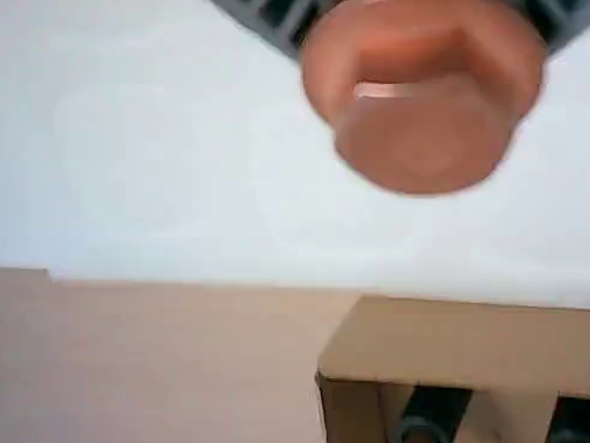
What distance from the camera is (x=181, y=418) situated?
0.277m

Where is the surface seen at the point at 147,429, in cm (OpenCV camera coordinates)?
(-7.3, 10.2, 27.1)

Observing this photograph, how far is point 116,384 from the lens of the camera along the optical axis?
276 millimetres

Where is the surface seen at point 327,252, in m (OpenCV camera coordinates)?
(0.018, 0.017, 0.307)

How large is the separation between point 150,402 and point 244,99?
0.166 meters

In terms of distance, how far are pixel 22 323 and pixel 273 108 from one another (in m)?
0.173

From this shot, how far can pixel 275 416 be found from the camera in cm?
29.0

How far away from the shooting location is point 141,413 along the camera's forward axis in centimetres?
27.3

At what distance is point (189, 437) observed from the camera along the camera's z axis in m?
0.274

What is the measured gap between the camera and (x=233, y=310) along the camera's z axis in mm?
310

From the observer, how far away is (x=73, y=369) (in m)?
0.274

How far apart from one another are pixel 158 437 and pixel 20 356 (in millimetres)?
80

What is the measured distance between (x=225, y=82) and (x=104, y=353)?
0.517ft

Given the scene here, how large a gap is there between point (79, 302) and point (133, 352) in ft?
0.132

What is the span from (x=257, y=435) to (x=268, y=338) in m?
0.050

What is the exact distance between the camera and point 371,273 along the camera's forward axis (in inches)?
11.92

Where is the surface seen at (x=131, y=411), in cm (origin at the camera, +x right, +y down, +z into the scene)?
(-8.2, 9.4, 27.2)

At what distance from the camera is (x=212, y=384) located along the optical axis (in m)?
0.289
